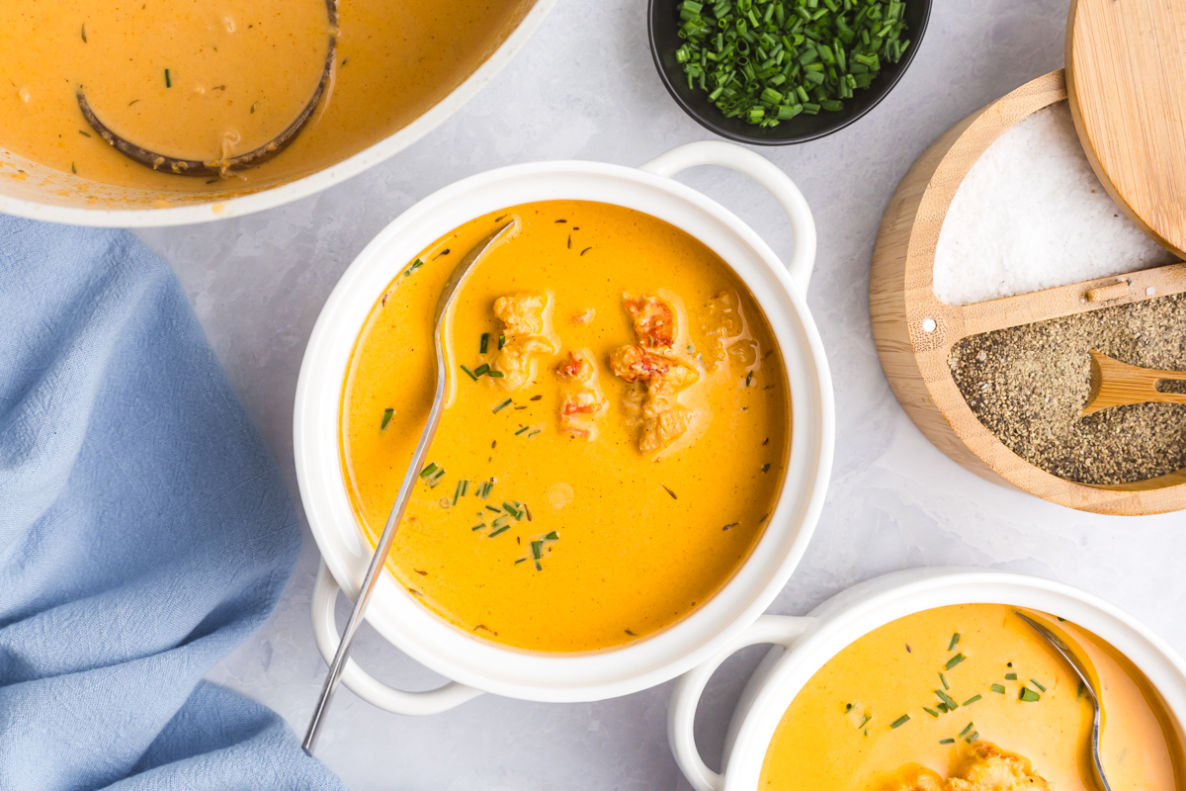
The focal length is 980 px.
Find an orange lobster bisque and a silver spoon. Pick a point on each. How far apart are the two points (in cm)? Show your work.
Orange lobster bisque: pixel (571, 428), depth ≈ 28.7 cm
Silver spoon: pixel (410, 477), depth ≈ 27.9 cm
Gap across the image ≈ 4.8 cm
Depth gap = 28.7 - 27.9 = 0.8 cm
Straight-line distance = √(gap across the image² + depth gap²) = √(4.8² + 0.8²) = 4.9 cm
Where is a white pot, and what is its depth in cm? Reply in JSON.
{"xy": [640, 655], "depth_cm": 29.6}
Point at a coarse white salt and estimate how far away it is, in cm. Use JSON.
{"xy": [1034, 219], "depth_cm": 32.0}
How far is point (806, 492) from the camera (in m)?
0.289
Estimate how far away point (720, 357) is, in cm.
29.1
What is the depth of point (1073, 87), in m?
0.304
